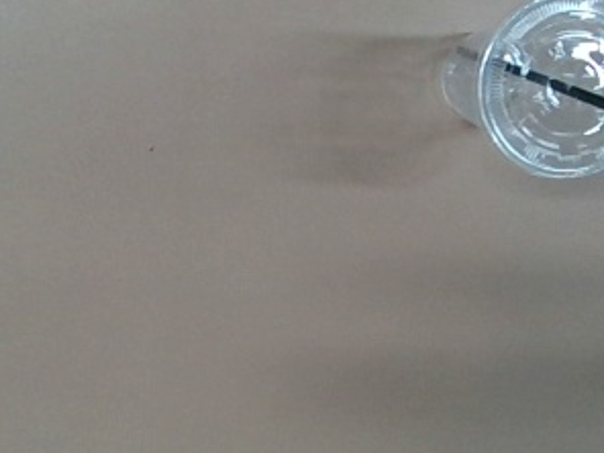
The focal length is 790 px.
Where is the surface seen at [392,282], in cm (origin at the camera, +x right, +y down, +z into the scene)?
(6.5, 4.1, 58.4)

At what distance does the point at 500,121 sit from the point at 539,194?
0.559ft

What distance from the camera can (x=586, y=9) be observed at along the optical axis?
0.419 metres

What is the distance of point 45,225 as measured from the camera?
548 mm

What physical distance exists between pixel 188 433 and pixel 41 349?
0.127m

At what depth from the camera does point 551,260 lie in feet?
1.946

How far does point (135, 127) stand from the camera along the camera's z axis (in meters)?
0.541

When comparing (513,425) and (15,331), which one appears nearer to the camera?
(15,331)

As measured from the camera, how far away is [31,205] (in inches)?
21.41

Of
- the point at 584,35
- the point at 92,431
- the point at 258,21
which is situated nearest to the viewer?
the point at 584,35

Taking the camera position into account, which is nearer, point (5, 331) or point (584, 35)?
point (584, 35)

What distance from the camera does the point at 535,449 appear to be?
2.046 feet

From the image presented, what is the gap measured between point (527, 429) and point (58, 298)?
1.204 feet

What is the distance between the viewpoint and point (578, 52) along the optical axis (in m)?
0.427

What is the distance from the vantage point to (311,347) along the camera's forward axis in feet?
1.929

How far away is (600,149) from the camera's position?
0.433 meters

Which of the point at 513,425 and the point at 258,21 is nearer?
the point at 258,21

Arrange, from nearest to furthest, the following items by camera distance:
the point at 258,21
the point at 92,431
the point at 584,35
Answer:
the point at 584,35 → the point at 258,21 → the point at 92,431

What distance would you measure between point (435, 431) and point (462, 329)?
0.083 metres

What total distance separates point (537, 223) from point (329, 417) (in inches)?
8.23

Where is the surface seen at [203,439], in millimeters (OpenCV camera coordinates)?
(-75, 161, 594)

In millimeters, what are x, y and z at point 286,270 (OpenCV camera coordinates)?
(-12, 32, 573)

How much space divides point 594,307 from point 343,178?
8.36 inches
